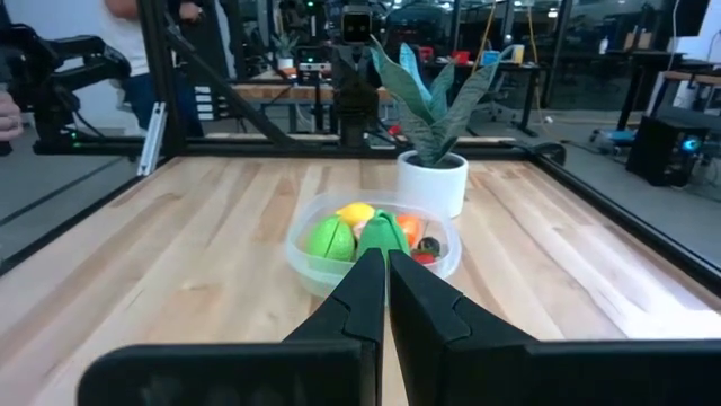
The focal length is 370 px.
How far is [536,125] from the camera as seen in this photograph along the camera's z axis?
15.812 feet

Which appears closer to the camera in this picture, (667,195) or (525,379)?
(525,379)

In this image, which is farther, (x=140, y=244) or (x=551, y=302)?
(x=140, y=244)

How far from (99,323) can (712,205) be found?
11.917ft

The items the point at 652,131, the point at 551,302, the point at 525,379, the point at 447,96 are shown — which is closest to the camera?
the point at 525,379

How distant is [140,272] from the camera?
380 mm

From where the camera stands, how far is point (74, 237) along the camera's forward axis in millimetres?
439

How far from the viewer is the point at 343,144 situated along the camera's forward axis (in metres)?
0.75

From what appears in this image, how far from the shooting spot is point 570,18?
4.10 meters

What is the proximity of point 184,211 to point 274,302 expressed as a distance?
250 millimetres

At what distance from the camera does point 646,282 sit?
380 mm

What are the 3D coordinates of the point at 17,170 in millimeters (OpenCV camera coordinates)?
(-2508, -231, 2671)

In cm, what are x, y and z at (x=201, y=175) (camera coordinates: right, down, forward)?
(-27.3, -4.7, 63.6)

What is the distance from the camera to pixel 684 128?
9.070 ft

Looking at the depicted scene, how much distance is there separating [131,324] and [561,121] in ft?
18.62

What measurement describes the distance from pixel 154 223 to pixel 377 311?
1.605 feet

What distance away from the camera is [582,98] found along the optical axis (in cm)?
446.0
